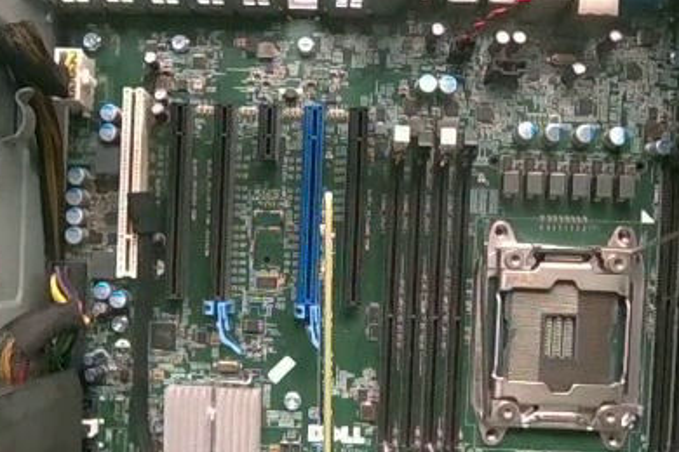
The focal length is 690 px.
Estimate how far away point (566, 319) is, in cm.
31.5
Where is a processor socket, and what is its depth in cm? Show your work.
Position in the image: (559, 308)
Opposite edges: (556, 429), (560, 248)
Span in the image = sqrt((560 - 556)^2 + (429 - 248)^2) = 181 px
Real span ≈ 8.3 cm
Distance = focal length * real span / span in the image = 690 * 8.3 / 181 = 31.6 cm
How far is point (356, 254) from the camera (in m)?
0.318
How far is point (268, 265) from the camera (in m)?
0.323
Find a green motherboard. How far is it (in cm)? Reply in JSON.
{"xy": [544, 134], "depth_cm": 31.2}
